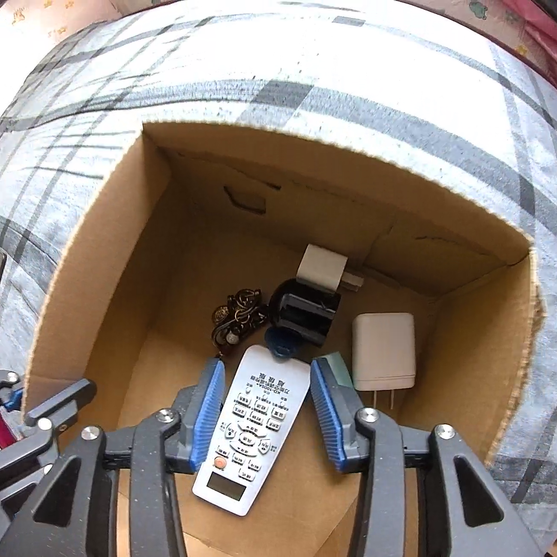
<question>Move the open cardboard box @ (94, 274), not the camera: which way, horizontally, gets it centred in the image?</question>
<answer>right</answer>
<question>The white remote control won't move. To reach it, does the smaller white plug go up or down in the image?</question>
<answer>down</answer>
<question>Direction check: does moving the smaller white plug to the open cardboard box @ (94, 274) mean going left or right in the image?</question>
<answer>left</answer>
